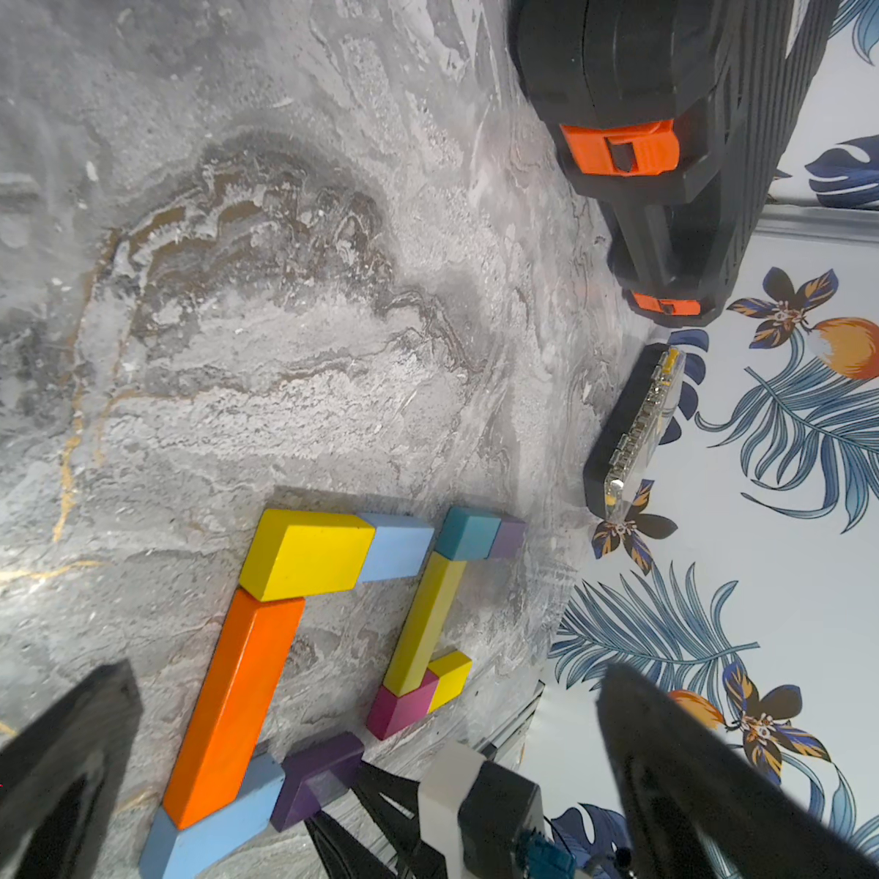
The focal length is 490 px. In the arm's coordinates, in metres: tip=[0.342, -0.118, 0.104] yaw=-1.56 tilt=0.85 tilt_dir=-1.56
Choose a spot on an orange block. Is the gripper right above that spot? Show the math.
Orange block: at (239, 700)
Where the gripper would land: (139, 498)
Error right in the picture ≈ 0.014 m
Error up in the picture ≈ -0.092 m
Picture right, in the arm's axes = (cos(yaw), sin(yaw)) = (cos(-1.56), sin(-1.56)) = (0.011, -1.000)
Picture up, in the arm's axes = (-sin(yaw), cos(yaw)) = (1.000, 0.011)
Move = error right × picture right + error up × picture up = 0.014 × (0.011, -1.000) + (-0.092) × (1.000, 0.011) = (-0.092, -0.015) m
Target = tip + move = (0.342, -0.118) + (-0.092, -0.015) = (0.250, -0.133) m
Distance to move = √((-0.092)² + (-0.015)²) = 0.093 m
Lined up (within 0.02 m)? 0.093 ≥ 0.02, so no
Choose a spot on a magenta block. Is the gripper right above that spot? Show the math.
Magenta block: at (401, 709)
Where the gripper would land: (139, 498)
Error right in the picture ≈ 0.122 m
Error up in the picture ≈ -0.218 m
Picture right, in the arm's axes = (cos(yaw), sin(yaw)) = (cos(-1.56), sin(-1.56)) = (0.011, -1.000)
Picture up, in the arm's axes = (-sin(yaw), cos(yaw)) = (1.000, 0.011)
Move = error right × picture right + error up × picture up = 0.122 × (0.011, -1.000) + (-0.218) × (1.000, 0.011) = (-0.217, -0.124) m
Target = tip + move = (0.342, -0.118) + (-0.217, -0.124) = (0.125, -0.242) m
Distance to move = √((-0.217)² + (-0.124)²) = 0.250 m
Lined up (within 0.02 m)? 0.250 ≥ 0.02, so no
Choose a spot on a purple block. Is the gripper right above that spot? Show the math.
Purple block: at (510, 535)
Where the gripper would land: (139, 498)
Error right in the picture ≈ 0.255 m
Error up in the picture ≈ -0.165 m
Picture right, in the arm's axes = (cos(yaw), sin(yaw)) = (cos(-1.56), sin(-1.56)) = (0.011, -1.000)
Picture up, in the arm's axes = (-sin(yaw), cos(yaw)) = (1.000, 0.011)
Move = error right × picture right + error up × picture up = 0.255 × (0.011, -1.000) + (-0.165) × (1.000, 0.011) = (-0.162, -0.257) m
Target = tip + move = (0.342, -0.118) + (-0.162, -0.257) = (0.180, -0.375) m
Distance to move = √((-0.162)² + (-0.257)²) = 0.304 m
Lined up (within 0.02 m)? 0.304 ≥ 0.02, so no
